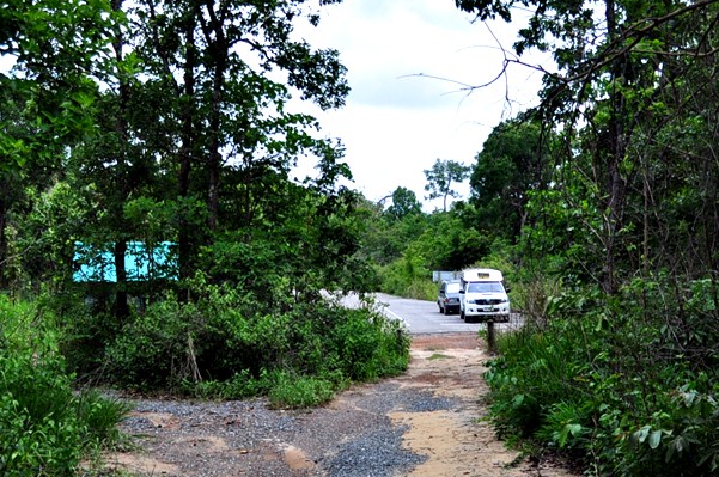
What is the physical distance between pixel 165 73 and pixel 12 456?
10.8m

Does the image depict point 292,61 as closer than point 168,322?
No

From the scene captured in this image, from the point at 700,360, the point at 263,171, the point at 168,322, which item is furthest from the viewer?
the point at 263,171

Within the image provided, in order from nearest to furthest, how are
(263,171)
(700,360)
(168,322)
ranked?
(700,360)
(168,322)
(263,171)

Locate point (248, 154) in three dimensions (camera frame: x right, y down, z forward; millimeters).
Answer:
(-2081, -1543, 16465)

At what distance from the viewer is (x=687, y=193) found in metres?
7.14

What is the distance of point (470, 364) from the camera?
17945 millimetres

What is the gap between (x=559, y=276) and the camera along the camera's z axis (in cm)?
1239

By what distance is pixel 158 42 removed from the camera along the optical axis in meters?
16.3

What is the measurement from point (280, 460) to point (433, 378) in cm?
727

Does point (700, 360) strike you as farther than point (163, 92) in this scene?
No

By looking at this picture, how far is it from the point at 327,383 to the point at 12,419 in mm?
7109

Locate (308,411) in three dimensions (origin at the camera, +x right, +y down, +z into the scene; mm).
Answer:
(-734, 2513, 12026)

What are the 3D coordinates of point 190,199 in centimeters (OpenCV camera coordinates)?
(-300, -66, 1556)

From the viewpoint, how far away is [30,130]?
7.56 metres

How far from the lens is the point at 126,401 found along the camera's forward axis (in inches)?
489

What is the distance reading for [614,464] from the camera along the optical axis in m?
5.98

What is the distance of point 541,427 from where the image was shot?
8.52 meters

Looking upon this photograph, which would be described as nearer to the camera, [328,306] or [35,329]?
[35,329]

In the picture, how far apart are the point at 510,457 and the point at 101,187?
1063 centimetres

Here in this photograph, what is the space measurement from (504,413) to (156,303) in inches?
306

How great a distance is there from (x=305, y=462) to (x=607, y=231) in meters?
4.00

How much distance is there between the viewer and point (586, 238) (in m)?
9.71
